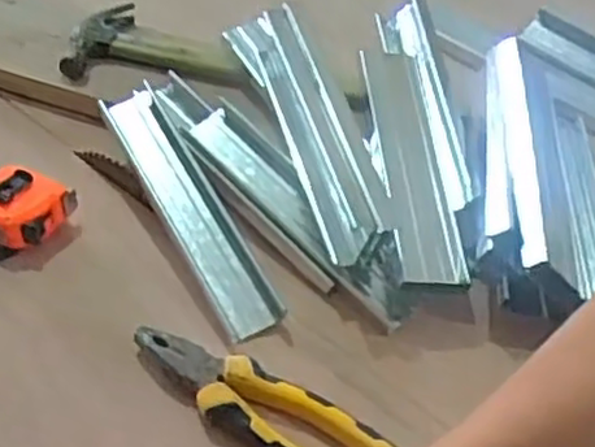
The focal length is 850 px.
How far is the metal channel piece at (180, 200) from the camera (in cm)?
69.4
